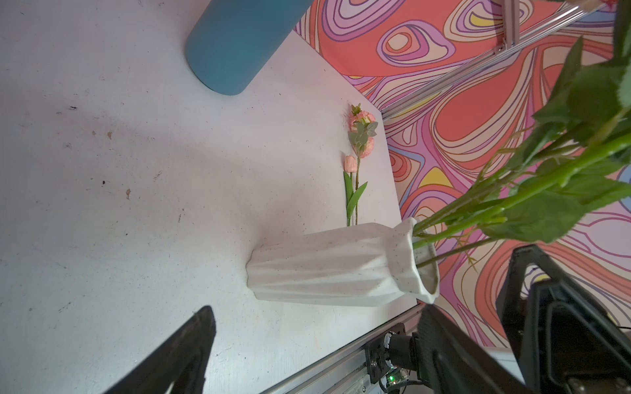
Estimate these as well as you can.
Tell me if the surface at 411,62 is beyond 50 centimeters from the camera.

yes

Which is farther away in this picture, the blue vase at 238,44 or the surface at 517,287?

the blue vase at 238,44

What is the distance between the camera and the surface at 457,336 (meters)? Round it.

around 0.08 meters

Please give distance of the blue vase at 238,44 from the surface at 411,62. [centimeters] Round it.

around 68 centimeters

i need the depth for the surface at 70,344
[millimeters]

around 188 millimeters

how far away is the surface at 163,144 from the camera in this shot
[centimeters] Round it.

around 28 centimeters

